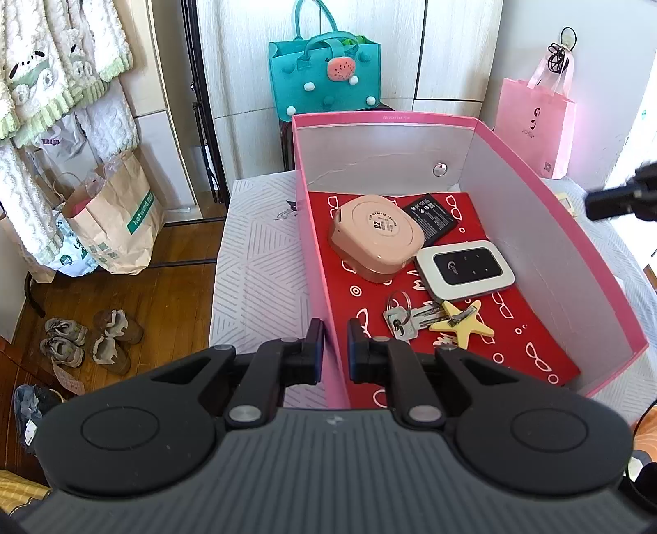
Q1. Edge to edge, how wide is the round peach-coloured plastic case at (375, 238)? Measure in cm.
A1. It measures about 7.4 cm.

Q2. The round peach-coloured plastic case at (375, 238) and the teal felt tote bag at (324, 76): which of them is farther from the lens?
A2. the teal felt tote bag

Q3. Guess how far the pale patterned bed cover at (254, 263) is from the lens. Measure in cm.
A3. I'd say 28.3 cm.

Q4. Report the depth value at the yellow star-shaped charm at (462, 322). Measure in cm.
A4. The yellow star-shaped charm at (462, 322) sits about 22.8 cm away.

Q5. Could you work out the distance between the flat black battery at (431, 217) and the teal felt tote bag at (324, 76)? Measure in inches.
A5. My estimate is 23.3 in.

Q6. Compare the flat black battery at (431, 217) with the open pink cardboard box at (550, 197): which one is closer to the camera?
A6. the open pink cardboard box

